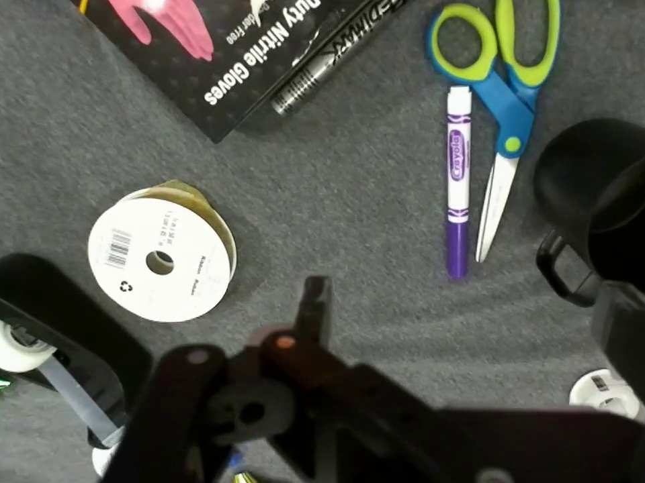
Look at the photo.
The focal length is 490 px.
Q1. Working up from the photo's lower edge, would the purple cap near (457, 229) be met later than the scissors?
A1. no

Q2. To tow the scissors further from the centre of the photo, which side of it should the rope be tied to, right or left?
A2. right

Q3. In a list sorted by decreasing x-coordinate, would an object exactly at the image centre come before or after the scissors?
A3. after

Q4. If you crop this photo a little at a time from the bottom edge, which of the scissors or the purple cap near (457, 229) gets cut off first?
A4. the purple cap

